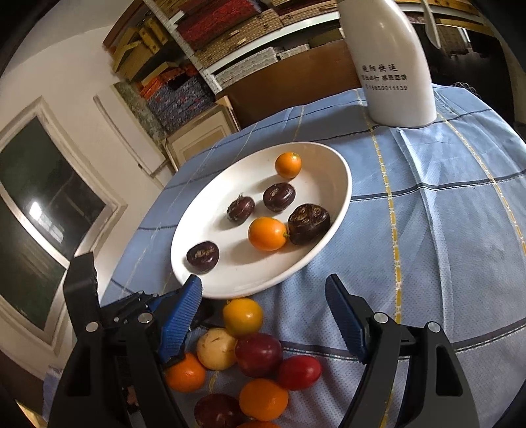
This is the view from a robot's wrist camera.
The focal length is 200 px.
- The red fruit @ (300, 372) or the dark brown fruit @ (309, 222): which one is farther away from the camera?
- The dark brown fruit sits farther back.
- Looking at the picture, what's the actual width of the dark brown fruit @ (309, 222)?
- I'd estimate 4.2 cm.
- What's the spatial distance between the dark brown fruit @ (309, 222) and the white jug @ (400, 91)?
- It's about 25.6 cm.
